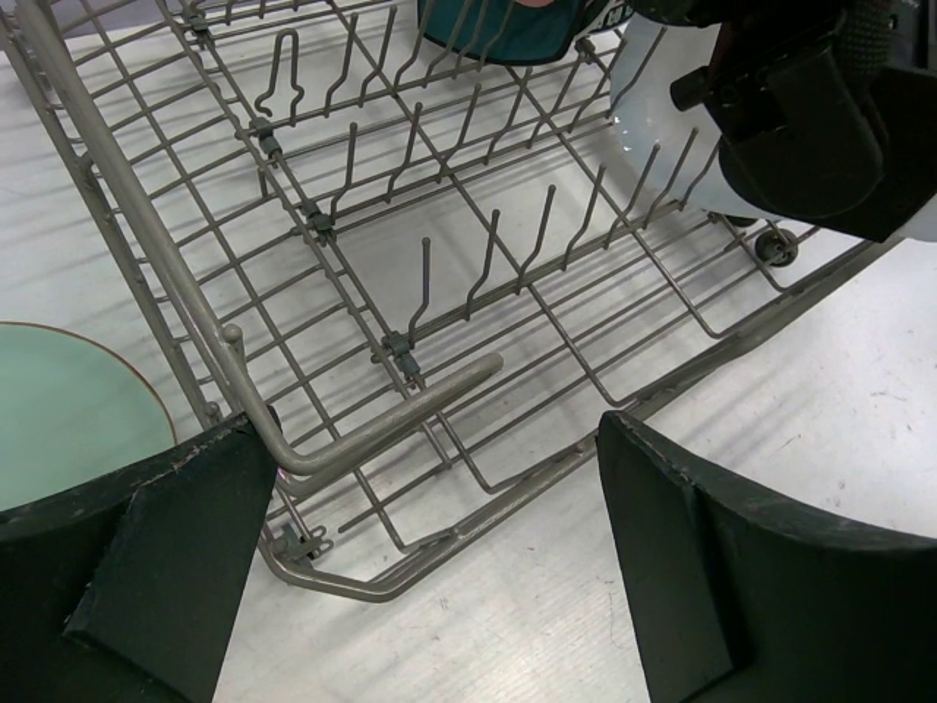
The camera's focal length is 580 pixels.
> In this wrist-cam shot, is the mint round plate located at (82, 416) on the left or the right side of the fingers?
Left, that's it.
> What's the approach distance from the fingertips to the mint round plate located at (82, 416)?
Around 4.0 inches forward.
